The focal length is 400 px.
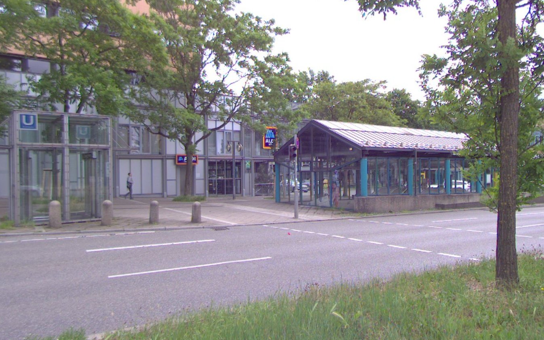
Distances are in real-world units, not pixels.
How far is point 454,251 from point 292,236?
389 cm

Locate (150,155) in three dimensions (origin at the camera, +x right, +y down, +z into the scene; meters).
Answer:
(-8.81, -0.99, 29.30)

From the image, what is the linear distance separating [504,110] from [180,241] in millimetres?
7581

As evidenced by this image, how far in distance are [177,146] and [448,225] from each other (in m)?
22.3

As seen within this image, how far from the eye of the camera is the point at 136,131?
1138 inches

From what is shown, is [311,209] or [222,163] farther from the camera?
[222,163]

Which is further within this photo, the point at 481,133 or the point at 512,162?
the point at 481,133

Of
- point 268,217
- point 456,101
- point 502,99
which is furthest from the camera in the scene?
point 268,217

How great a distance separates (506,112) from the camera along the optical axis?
416 cm

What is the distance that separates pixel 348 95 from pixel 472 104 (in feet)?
84.5

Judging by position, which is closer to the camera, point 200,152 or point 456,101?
point 456,101

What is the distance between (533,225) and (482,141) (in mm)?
9677

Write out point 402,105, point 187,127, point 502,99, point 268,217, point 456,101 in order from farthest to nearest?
point 402,105 > point 187,127 > point 268,217 > point 456,101 > point 502,99

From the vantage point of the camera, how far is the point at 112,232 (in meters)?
11.9

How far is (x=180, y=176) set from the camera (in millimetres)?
31415

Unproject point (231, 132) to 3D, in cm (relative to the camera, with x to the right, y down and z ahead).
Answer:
(-336, -296, 3307)

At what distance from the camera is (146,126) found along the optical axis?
24.5 m

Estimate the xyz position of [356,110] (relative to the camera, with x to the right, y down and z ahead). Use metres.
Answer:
(6.68, -4.59, 31.53)

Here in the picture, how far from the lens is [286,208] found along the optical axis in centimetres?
1911

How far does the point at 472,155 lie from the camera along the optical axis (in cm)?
472

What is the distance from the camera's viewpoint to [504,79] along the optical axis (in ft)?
13.6

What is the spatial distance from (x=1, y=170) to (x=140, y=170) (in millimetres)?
8108

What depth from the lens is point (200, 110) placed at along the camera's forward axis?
2594 centimetres
